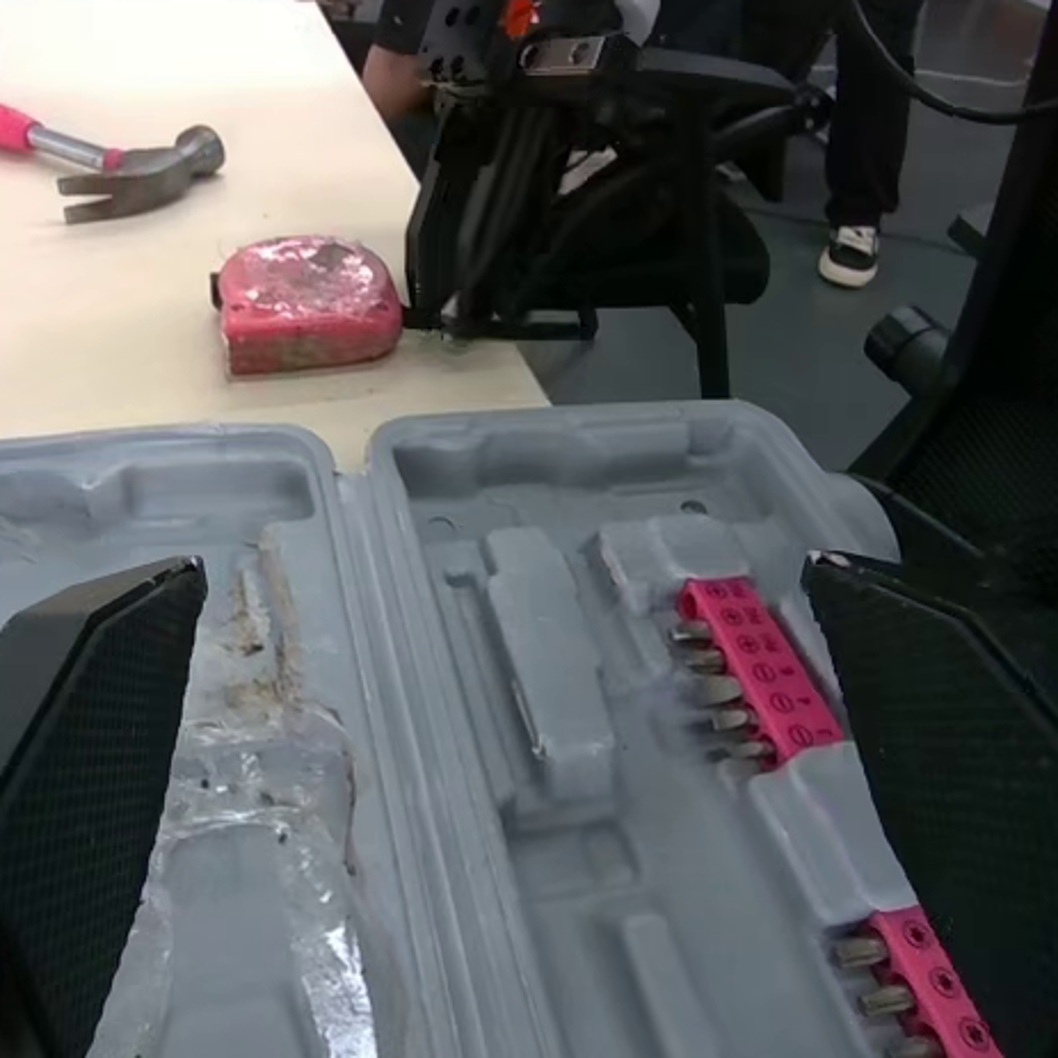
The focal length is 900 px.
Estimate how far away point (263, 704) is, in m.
0.189
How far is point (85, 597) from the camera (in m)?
0.080
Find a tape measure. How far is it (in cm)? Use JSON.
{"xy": [311, 300], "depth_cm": 29.2}
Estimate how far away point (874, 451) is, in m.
0.709
